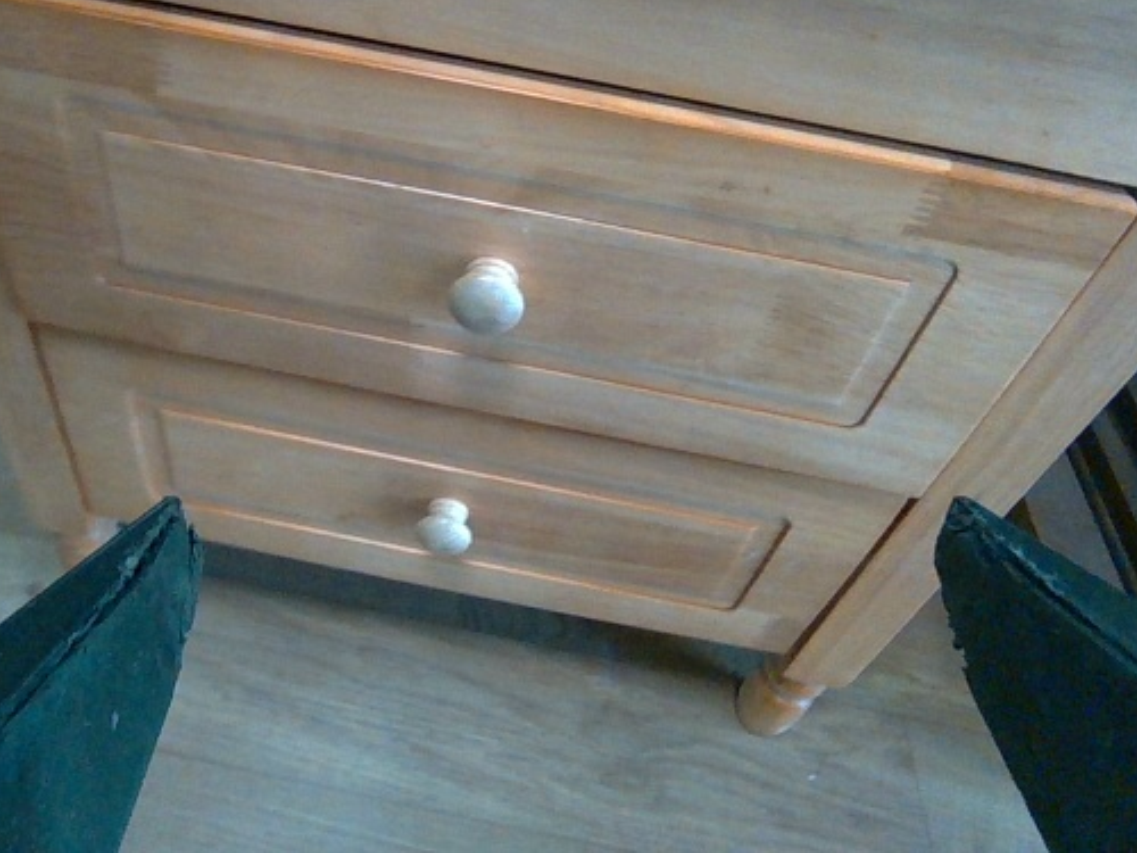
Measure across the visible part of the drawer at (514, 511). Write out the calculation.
True size ≈ 35.7 cm
Endpoints: (66, 423), (845, 576)
Size in the image = √((845 - 66)² + (576 - 423)²) = 794 px
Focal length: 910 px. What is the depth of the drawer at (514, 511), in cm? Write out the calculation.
Distance from the camera = focal length × true size / size in the image = 910 × 35.7 / 794 = 40.9 cm
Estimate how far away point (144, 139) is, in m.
0.285
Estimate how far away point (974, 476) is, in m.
0.349
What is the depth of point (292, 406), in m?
0.370
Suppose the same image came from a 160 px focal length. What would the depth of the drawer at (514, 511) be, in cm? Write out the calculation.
Distance from the camera = focal length × true size / size in the image = 160 × 35.7 / 794 = 7.2 cm
